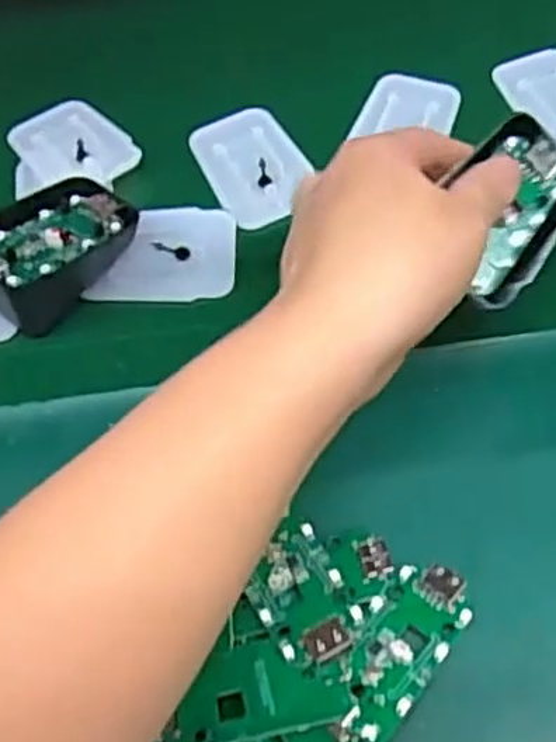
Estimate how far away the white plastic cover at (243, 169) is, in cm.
40.8
